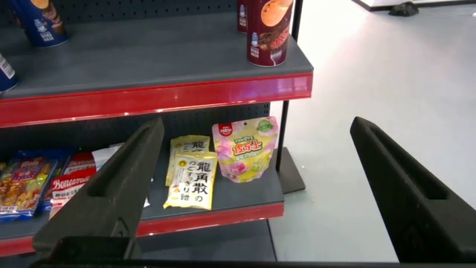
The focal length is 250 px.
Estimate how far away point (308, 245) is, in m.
1.174
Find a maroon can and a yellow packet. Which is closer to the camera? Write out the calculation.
Maroon can: pixel (270, 12), depth ≈ 33.4 cm
Yellow packet: pixel (190, 189), depth ≈ 70.7 cm
Depths: 33.4 < 70.7
Closer to the camera: maroon can
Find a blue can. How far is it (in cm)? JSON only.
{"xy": [35, 13], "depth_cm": 44.0}
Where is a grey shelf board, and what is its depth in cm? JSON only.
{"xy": [172, 50], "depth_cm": 44.5}
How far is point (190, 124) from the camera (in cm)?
83.9
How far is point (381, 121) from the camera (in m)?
1.729
